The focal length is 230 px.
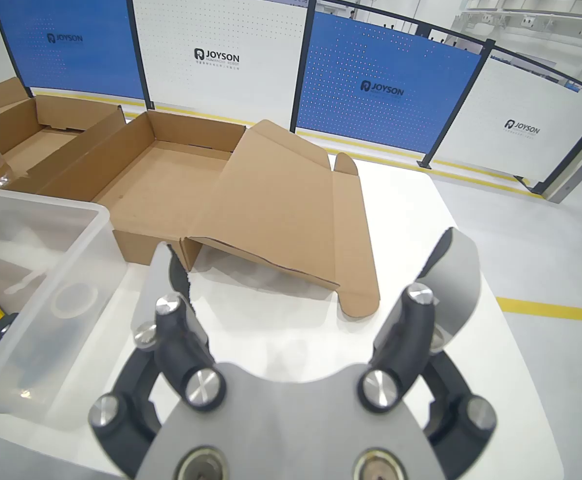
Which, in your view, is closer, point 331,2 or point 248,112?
point 331,2

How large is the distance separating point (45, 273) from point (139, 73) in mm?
2675

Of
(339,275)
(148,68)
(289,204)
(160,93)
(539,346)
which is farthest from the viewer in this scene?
(160,93)

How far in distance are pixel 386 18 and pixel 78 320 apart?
2.529 m

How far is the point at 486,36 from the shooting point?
2312 mm

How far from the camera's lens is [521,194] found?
7.296 ft

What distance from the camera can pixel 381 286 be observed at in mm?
342

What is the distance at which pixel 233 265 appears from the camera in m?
0.330

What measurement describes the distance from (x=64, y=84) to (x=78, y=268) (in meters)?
3.373

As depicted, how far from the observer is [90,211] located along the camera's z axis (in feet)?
0.789

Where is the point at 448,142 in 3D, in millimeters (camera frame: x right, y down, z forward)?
(1570, -971, 2202)

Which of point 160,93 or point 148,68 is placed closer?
point 148,68

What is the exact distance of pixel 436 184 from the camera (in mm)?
2087

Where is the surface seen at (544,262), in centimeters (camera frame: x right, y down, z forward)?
(186.5, 17.0, 157.0)

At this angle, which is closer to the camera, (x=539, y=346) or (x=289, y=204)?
(x=289, y=204)

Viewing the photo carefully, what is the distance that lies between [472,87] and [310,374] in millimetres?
2636

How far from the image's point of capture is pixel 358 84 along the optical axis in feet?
6.450

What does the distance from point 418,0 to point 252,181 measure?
321.1cm

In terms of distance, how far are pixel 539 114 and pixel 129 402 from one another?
315.7 centimetres

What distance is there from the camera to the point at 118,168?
41.2 centimetres

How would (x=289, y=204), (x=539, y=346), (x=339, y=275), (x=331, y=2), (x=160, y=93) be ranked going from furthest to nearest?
1. (x=160, y=93)
2. (x=331, y=2)
3. (x=539, y=346)
4. (x=289, y=204)
5. (x=339, y=275)

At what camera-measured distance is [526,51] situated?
7.229 ft

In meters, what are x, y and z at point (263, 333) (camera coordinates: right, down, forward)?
(-0.032, 0.109, 0.277)
